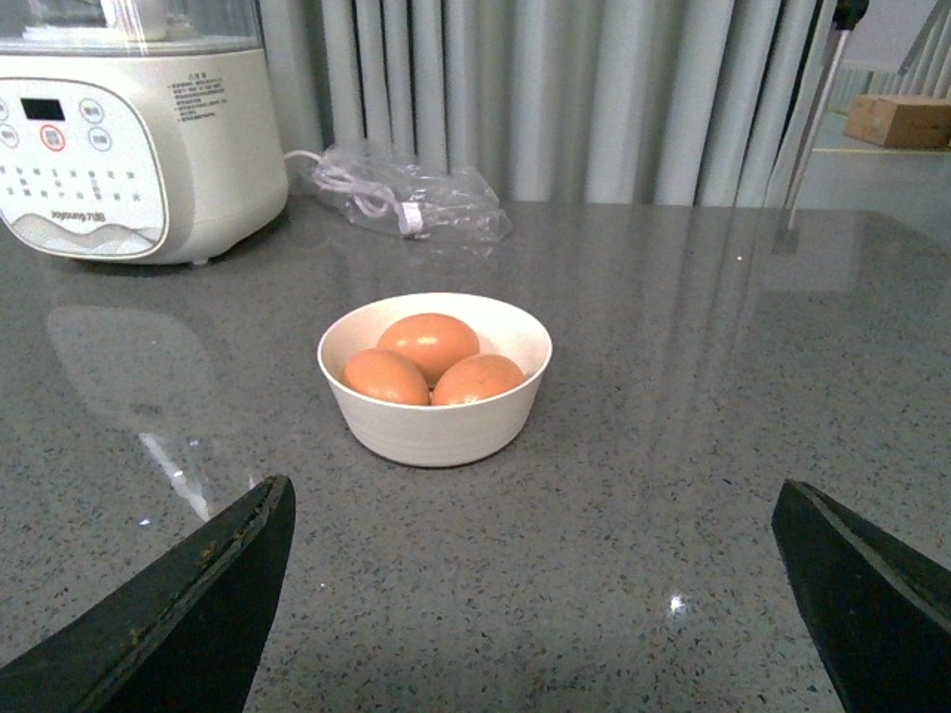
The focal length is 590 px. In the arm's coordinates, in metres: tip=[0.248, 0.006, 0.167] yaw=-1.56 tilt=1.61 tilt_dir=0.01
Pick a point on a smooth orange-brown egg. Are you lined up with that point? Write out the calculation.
Smooth orange-brown egg: pixel (381, 375)
Spot straight below the gripper: below the image
Offset right in the image ≈ -0.056 m
Offset up in the image ≈ 0.174 m
Image right, in the arm's axes = (cos(yaw), sin(yaw)) = (cos(-1.56), sin(-1.56)) = (0.011, -1.000)
Image up, in the arm's axes = (-sin(yaw), cos(yaw)) = (1.000, 0.011)
Move = offset right × image right + offset up × image up = -0.056 × (0.011, -1.000) + 0.174 × (1.000, 0.011) = (0.173, 0.058) m
New position = tip + move = (0.248, 0.006) + (0.173, 0.058) = (0.421, 0.064) m
Length of the move = √(0.173² + 0.058²) = 0.182 m
Lined up (within 0.02 m)? 0.182 ≥ 0.02, so no
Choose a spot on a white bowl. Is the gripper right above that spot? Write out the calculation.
White bowl: pixel (434, 437)
Spot straight below the gripper: below the image
Offset right in the image ≈ -0.029 m
Offset up in the image ≈ 0.146 m
Image right, in the arm's axes = (cos(yaw), sin(yaw)) = (cos(-1.56), sin(-1.56)) = (0.011, -1.000)
Image up, in the arm's axes = (-sin(yaw), cos(yaw)) = (1.000, 0.011)
Move = offset right × image right + offset up × image up = -0.029 × (0.011, -1.000) + 0.146 × (1.000, 0.011) = (0.146, 0.031) m
New position = tip + move = (0.248, 0.006) + (0.146, 0.031) = (0.394, 0.037) m
Length of the move = √(0.146² + 0.031²) = 0.149 m
Lined up (within 0.02 m)? 0.149 ≥ 0.02, so no
